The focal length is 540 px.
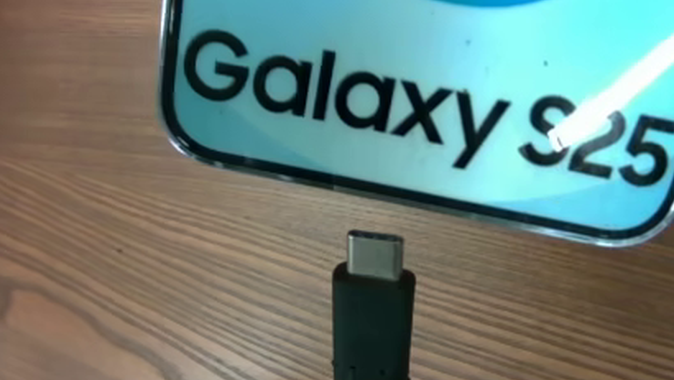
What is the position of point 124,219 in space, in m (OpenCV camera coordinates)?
(-0.166, 0.024, 0.427)

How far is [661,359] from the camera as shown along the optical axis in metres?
0.243

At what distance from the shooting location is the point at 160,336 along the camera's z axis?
401mm

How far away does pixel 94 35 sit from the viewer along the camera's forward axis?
0.459 meters

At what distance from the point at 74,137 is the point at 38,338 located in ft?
0.583

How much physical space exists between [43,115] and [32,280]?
0.474ft

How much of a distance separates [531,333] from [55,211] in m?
0.399

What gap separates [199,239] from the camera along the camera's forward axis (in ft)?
1.274

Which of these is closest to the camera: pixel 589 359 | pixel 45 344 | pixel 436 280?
pixel 589 359

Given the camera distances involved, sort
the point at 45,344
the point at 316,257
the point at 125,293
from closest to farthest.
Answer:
the point at 316,257 < the point at 125,293 < the point at 45,344

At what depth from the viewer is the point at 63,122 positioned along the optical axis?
1.544 ft

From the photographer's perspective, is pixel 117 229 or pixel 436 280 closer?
pixel 436 280

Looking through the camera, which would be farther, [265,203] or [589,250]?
[265,203]

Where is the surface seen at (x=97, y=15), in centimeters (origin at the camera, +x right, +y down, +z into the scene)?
(-19.4, -14.2, 45.9)

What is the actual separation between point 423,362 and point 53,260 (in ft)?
1.108

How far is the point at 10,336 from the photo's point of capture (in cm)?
49.0

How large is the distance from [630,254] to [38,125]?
0.476 meters

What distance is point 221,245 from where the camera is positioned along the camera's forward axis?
0.379m

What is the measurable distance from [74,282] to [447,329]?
0.321 metres

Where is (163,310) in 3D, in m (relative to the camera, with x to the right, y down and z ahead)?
(-0.129, 0.090, 0.402)

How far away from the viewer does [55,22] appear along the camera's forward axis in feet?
1.591

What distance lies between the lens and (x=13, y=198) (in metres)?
0.497

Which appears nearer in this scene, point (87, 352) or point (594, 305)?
point (594, 305)
